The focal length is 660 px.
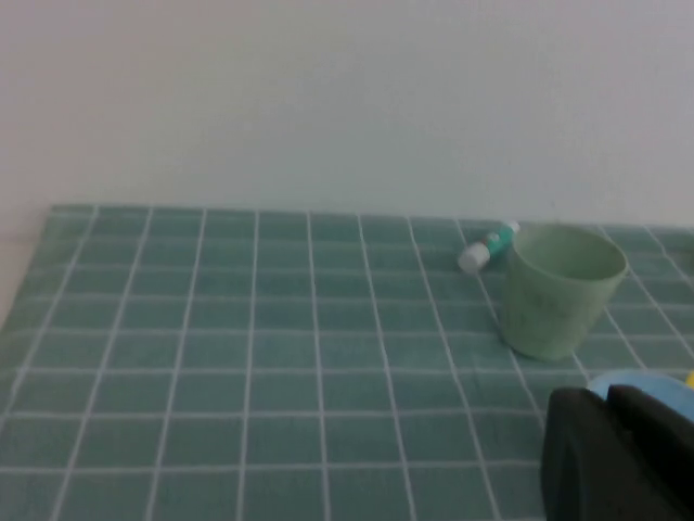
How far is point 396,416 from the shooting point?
1.409 feet

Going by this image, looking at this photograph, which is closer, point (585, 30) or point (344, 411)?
point (344, 411)

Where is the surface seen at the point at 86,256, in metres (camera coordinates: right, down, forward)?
(-0.216, -0.009, 0.545)

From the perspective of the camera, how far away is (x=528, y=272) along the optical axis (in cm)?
44.4

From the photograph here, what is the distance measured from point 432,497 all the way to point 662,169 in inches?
16.96

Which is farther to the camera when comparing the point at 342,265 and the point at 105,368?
the point at 342,265

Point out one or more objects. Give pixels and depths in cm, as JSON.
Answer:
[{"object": "green cup", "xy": [560, 289], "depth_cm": 43.6}]

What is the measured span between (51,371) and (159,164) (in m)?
0.232

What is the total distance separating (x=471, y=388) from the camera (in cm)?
45.8

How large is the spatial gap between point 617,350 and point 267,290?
0.906ft

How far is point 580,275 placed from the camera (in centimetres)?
48.5

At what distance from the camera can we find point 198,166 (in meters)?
0.603

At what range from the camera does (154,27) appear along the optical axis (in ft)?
1.724

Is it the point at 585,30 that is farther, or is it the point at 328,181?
the point at 328,181

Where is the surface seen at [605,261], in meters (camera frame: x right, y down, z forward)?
(0.179, -0.005, 0.466)

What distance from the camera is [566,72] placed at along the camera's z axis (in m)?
0.574

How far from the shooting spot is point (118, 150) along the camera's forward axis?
1.927 ft

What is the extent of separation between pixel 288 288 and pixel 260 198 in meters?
0.130
